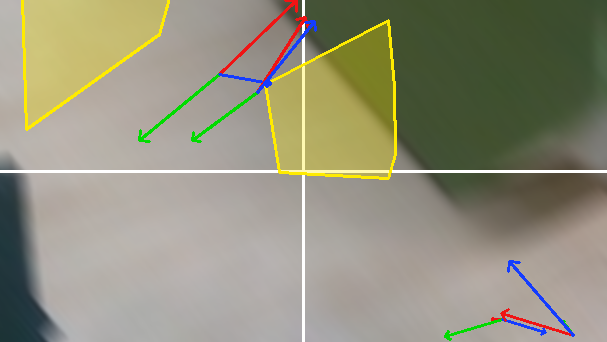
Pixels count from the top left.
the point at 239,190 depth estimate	21.4 cm
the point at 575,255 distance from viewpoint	21.0 cm
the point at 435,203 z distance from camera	21.7 cm
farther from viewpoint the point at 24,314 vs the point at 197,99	the point at 197,99
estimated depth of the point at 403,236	20.8 cm
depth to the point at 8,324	8.3 cm
